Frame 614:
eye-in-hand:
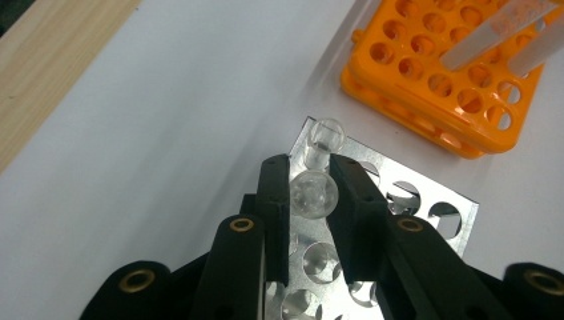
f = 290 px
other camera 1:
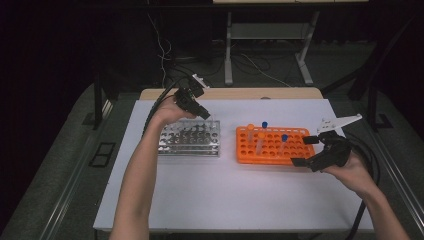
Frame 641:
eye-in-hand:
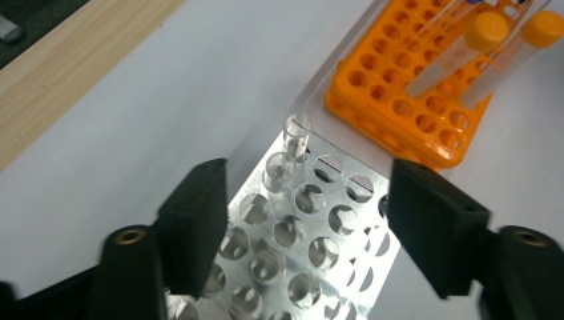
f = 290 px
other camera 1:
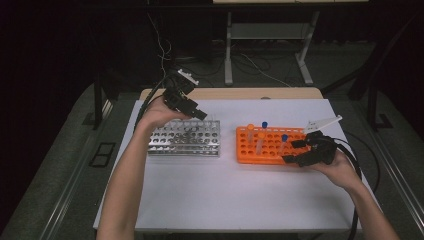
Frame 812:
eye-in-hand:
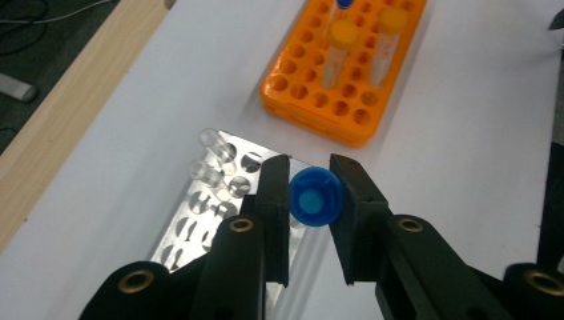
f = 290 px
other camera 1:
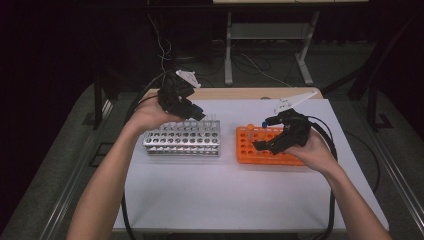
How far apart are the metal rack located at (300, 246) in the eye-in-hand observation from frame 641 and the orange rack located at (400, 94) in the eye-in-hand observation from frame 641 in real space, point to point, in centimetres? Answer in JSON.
{"result_cm": 15.7}
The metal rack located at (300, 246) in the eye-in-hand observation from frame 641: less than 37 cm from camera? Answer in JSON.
{"result": true}
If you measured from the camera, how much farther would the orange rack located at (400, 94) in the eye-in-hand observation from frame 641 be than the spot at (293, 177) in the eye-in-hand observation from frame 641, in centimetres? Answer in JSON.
{"result_cm": 6.1}
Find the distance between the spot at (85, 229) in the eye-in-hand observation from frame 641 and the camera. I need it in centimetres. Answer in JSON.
{"result_cm": 22.3}
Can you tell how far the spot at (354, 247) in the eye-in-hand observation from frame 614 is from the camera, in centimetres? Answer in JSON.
{"result_cm": 7.6}
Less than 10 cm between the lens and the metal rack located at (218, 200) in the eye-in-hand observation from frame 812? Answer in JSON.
{"result": false}
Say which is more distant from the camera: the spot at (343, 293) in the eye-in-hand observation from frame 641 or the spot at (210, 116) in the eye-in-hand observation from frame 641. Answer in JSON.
{"result": "spot at (210, 116) in the eye-in-hand observation from frame 641"}
